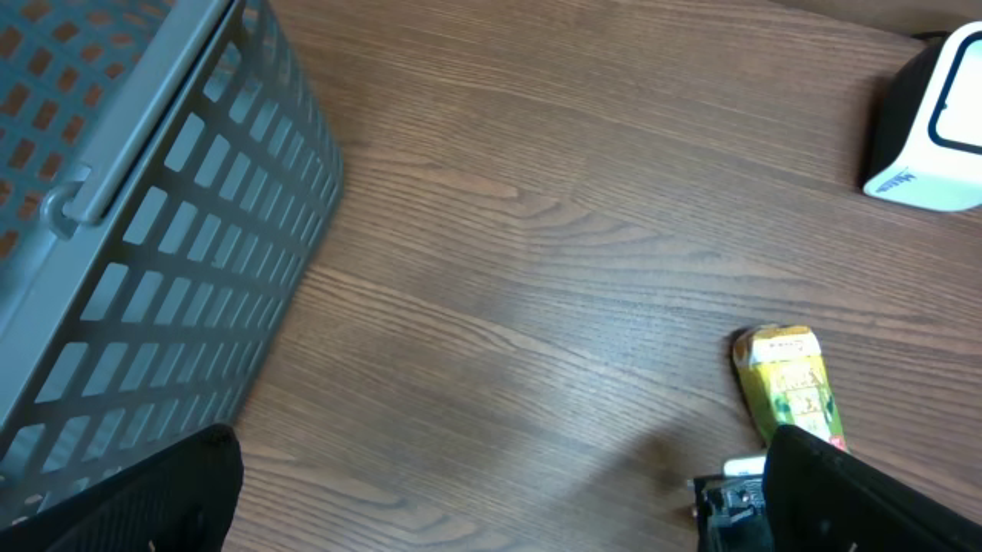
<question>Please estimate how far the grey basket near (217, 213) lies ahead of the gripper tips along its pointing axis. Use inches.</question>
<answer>Approx. 7 inches</answer>
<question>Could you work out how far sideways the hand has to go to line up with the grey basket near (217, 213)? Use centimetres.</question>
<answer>Left 15 centimetres</answer>
